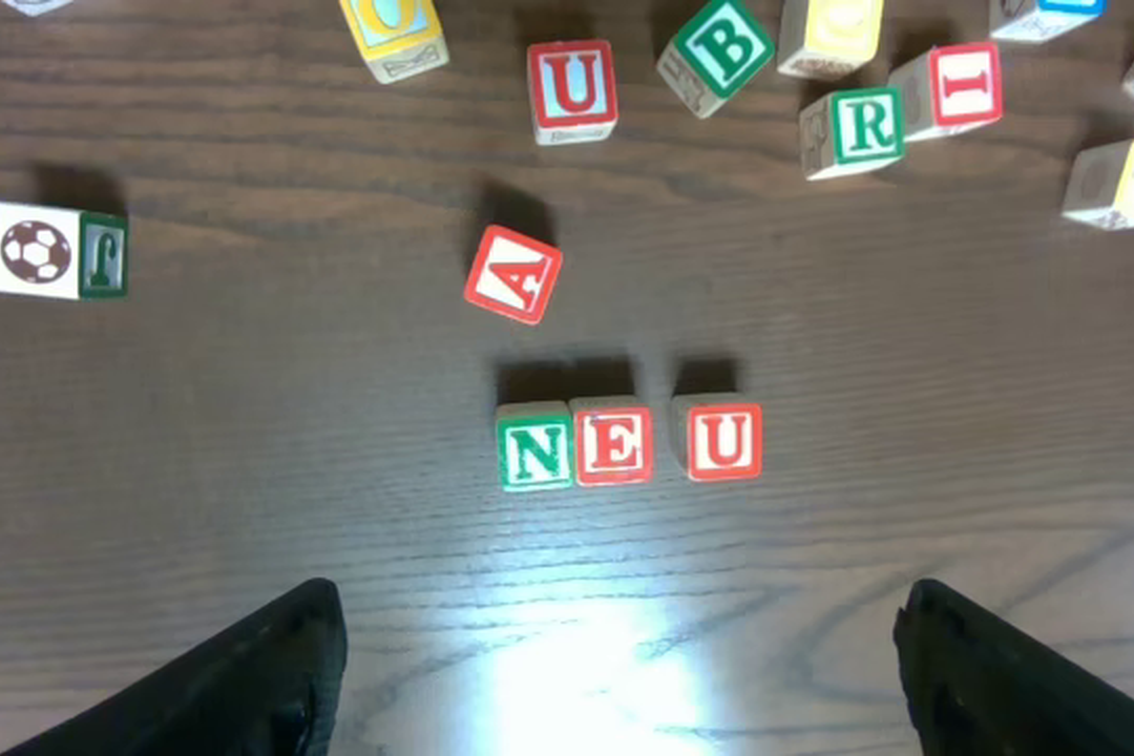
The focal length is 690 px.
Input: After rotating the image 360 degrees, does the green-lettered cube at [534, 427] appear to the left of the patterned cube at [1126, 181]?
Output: yes
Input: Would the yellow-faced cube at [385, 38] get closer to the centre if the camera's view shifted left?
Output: yes
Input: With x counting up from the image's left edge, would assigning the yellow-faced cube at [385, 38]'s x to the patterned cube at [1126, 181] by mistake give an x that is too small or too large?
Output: too small
